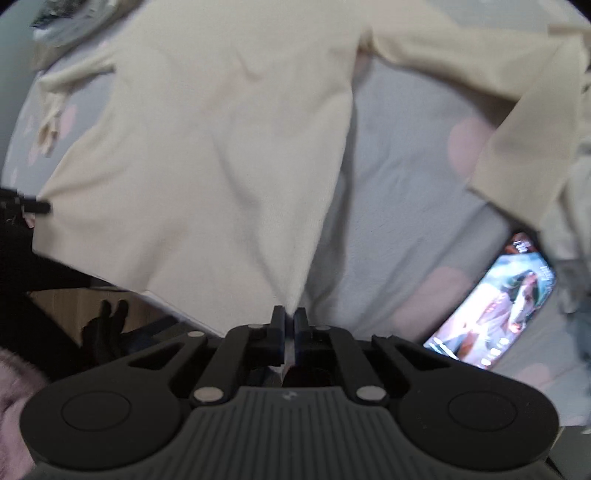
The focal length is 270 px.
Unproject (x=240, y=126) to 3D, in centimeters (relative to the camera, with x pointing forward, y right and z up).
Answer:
(26.5, -5.2, 12.7)

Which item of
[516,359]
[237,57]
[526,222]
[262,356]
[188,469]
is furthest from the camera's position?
[237,57]

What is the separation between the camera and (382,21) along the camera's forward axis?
0.757ft

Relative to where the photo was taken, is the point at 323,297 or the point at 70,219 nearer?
the point at 323,297

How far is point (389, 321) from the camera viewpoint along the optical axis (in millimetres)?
234

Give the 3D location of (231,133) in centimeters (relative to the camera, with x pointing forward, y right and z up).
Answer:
(26.8, -6.2, 12.1)

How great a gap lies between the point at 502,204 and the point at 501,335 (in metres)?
0.122

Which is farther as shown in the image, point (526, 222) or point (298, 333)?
point (526, 222)

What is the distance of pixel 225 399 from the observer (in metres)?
0.055

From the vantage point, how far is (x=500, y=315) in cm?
19.5

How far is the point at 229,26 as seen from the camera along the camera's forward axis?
0.276 metres

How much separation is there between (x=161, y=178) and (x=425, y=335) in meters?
0.319

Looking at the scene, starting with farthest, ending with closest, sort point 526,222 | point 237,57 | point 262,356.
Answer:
point 237,57, point 526,222, point 262,356

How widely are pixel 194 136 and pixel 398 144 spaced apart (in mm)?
215

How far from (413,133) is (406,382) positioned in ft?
0.772

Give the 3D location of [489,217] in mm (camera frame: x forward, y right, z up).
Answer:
(207, 184, 29)

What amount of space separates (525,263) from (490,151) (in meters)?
0.112

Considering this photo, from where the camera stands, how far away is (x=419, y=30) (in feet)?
0.725

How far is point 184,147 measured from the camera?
0.927 feet

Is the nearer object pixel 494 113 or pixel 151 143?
pixel 494 113

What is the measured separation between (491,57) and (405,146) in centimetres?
18.4

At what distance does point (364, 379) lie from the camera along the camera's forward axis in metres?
0.063

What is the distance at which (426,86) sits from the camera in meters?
0.222
